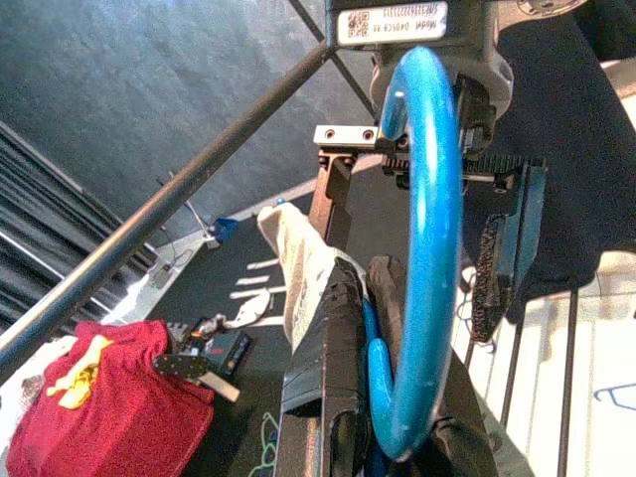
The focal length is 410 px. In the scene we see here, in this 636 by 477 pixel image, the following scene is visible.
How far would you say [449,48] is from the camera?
0.426 feet

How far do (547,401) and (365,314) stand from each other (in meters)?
1.053

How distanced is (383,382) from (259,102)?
1.457 feet

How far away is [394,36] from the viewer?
0.425 ft

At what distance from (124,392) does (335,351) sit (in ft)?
4.536

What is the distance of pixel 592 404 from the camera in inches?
34.70

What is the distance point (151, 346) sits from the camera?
1.290 m

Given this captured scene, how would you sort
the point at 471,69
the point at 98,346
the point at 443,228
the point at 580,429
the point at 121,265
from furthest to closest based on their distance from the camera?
the point at 98,346 → the point at 580,429 → the point at 121,265 → the point at 471,69 → the point at 443,228

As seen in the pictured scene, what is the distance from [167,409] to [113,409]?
153 millimetres

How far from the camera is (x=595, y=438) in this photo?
33.01 inches

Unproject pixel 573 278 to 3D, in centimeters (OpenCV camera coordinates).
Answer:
(60.1, 9.5, 95.7)

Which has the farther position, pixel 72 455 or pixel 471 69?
pixel 72 455

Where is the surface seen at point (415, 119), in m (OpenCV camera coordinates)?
(0.012, -0.016, 0.053)

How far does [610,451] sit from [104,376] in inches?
52.97

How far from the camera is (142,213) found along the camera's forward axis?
348 mm

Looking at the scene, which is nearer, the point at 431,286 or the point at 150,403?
the point at 431,286

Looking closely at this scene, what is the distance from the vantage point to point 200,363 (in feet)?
4.065

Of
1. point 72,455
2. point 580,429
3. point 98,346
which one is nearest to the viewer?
point 580,429

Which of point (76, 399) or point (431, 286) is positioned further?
point (76, 399)

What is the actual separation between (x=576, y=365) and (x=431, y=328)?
3.645 ft

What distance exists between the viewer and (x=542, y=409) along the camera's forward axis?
0.918 metres

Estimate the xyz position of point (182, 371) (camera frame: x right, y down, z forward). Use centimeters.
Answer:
(-41.9, 39.7, 120.8)

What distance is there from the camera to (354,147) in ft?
0.668
